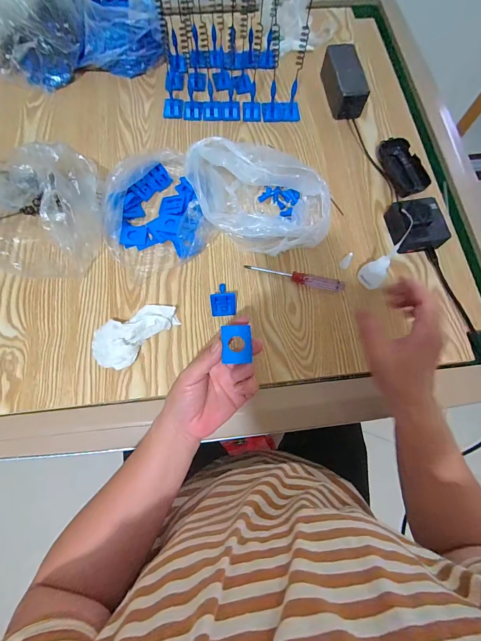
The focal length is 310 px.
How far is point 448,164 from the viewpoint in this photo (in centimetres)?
56.6

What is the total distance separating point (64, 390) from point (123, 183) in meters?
0.312

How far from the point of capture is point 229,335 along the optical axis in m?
0.324

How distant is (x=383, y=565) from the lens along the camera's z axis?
22.6 cm

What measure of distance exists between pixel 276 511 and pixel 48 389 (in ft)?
1.080

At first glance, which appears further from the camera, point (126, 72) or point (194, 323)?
point (126, 72)

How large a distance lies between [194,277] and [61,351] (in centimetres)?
21.5

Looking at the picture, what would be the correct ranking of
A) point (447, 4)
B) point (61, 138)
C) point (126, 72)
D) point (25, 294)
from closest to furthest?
1. point (25, 294)
2. point (61, 138)
3. point (126, 72)
4. point (447, 4)

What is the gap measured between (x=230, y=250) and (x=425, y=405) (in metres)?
0.334

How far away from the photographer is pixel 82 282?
464mm

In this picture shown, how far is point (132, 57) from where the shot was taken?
0.581 m

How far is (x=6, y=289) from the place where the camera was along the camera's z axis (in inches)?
18.04

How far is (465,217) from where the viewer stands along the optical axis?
1.719 feet

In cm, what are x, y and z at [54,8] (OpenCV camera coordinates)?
(-33.1, -55.6, 54.7)

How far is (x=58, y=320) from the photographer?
445 millimetres

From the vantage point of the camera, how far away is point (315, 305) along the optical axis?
461 mm

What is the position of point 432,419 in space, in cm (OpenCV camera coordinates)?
(20.2, 10.4, 32.1)

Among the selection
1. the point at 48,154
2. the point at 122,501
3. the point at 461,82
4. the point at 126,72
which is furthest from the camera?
the point at 461,82

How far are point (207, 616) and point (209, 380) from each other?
0.665ft

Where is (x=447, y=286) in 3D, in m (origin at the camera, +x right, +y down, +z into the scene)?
(0.317, -0.052, 0.469)

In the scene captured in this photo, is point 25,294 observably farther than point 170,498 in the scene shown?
Yes

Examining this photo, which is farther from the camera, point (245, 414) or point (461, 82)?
point (461, 82)

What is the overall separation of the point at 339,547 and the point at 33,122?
2.567ft
